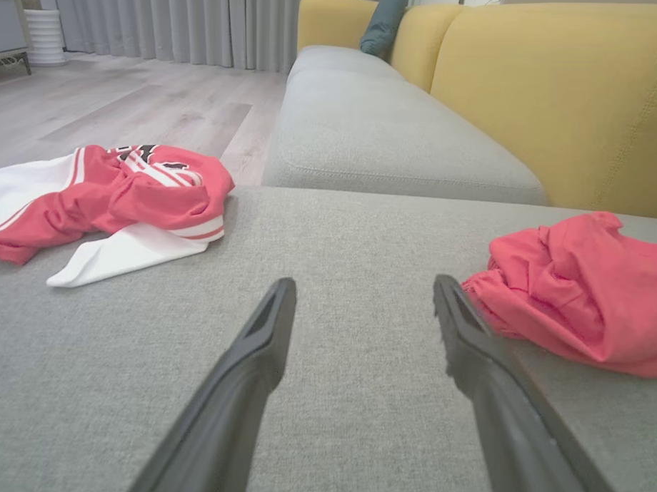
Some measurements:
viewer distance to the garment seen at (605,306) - 18 centimetres
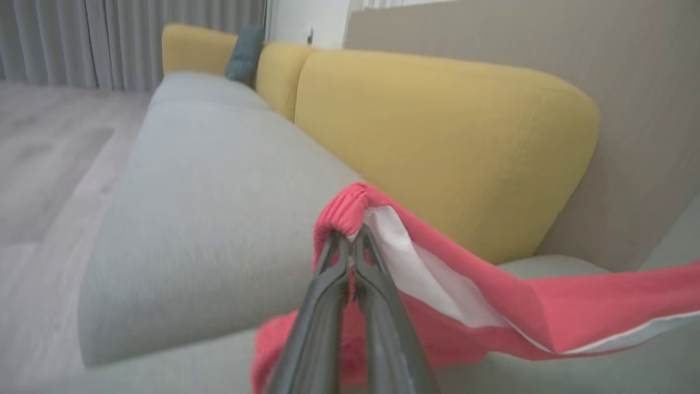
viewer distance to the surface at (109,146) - 139 centimetres
